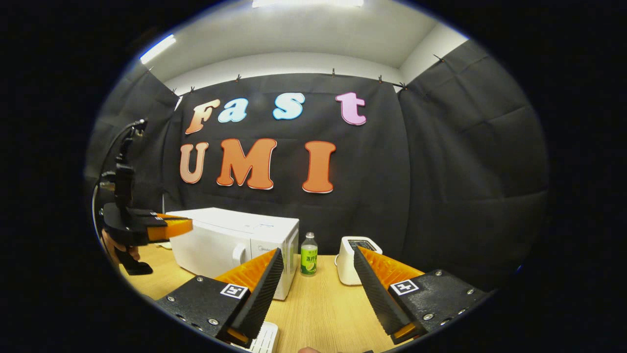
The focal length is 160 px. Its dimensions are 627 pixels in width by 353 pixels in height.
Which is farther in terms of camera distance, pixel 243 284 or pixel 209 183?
pixel 209 183

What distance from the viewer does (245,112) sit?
832mm

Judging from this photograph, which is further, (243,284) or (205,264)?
(205,264)

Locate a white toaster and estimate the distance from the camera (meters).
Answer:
[349, 254], 0.436 meters

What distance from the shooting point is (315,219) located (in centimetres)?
77.9

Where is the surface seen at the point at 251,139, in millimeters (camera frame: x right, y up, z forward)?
(-369, 270, 815)

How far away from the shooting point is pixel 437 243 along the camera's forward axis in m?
0.529

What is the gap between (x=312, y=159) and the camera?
80.7 centimetres

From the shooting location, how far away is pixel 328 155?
81.0 cm

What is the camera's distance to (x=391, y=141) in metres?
0.825

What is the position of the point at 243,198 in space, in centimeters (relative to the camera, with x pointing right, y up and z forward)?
(-39.6, -11.4, 78.9)

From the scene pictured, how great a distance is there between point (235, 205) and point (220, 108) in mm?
776

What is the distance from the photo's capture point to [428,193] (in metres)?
0.663

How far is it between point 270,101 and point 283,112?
144 mm

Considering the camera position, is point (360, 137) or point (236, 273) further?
point (360, 137)

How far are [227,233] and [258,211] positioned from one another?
0.460 meters

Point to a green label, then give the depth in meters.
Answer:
(308,253), 0.507 meters

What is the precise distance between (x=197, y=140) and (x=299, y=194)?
83.2 centimetres

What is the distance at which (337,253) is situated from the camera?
0.761m

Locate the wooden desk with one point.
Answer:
(323, 309)
